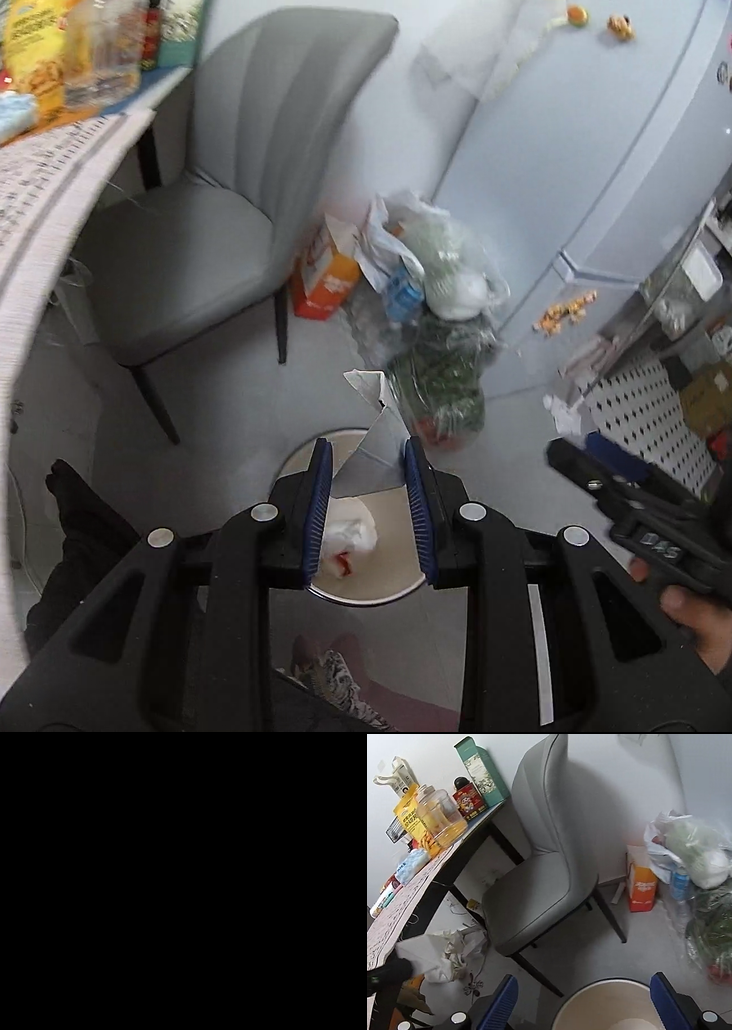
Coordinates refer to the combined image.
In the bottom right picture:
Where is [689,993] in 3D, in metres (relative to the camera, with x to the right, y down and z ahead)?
(0.539, 0.418, 0.597)

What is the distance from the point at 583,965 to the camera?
93.4cm

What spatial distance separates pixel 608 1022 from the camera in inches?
18.54

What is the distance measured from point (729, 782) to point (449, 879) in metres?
0.823

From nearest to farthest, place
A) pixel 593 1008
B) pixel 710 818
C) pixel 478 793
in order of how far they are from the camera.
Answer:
pixel 593 1008 → pixel 710 818 → pixel 478 793

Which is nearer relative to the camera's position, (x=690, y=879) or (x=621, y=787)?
(x=690, y=879)

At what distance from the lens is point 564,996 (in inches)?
33.82

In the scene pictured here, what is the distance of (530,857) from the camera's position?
3.296 ft

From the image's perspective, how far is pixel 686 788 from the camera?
707mm

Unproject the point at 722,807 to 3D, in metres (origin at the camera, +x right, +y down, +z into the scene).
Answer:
(0.558, -0.290, 0.503)

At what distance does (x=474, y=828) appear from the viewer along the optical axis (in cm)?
61.6

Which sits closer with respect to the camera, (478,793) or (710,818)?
(710,818)

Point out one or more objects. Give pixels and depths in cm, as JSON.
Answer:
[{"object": "trash bin", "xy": [569, 1013], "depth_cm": 39.1}]

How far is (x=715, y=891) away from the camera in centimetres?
49.9

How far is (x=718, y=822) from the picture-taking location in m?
0.553

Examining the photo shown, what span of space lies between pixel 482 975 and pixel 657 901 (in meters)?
1.158

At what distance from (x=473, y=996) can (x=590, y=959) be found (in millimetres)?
807

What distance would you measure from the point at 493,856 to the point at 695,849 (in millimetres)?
985
